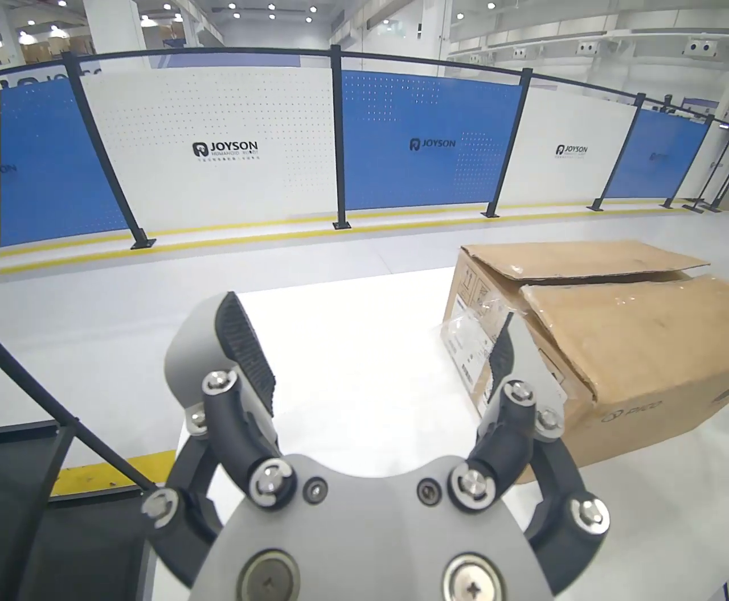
What distance is the point at (130, 158) from the camera at? Reply in plain English. The camera is 1.64 m from the point at (130, 158).
The point at (168, 324) or the point at (210, 291), which one's closer? Reply in plain English. The point at (168, 324) is in front.
Measure the point at (376, 285) to the point at (210, 291), straight line. Reply in plain English. About 1.36 m, straight-line.
Has the point at (440, 562) got more than 0.1 m of space between it and the camera? Write 1 for yes and 0 for no. 0
The point at (515, 11) vs the point at (441, 71), which is nearer the lens? Reply in plain English. I'd say the point at (441, 71).
